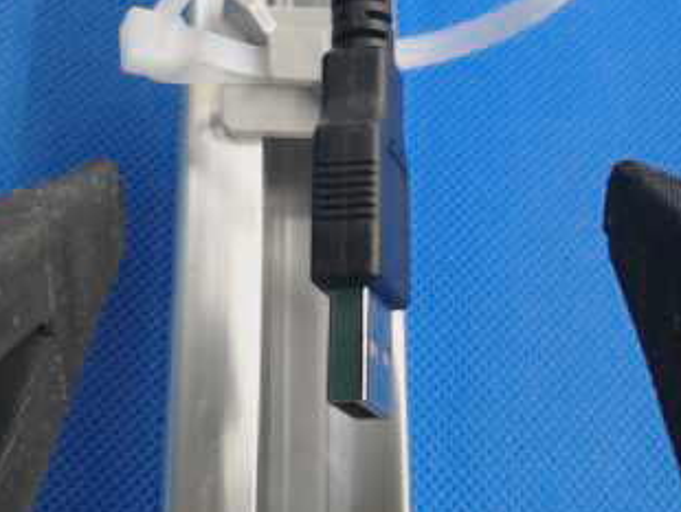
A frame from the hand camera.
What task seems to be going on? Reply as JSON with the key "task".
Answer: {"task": "reaching to grasp a USB connector"}
What's the camera's distance to the plug at (363,223)?
Answer: It's 147 mm away.
Where along the depth axis is the frame bar at (225,398), counting from the camera?
Answer: 170 mm, roughly.
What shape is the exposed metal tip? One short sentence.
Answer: It is a flat, rectangular box shape with an open end.
Is the surface at (124,420) more than 400 mm from where the picture was taken? Write 1 for yes and 0 for no.
Answer: 0
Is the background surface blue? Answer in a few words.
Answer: Yes, it's blue.
Distance of the surface at (438,143) from the lens?
Answer: 223 mm from the camera.
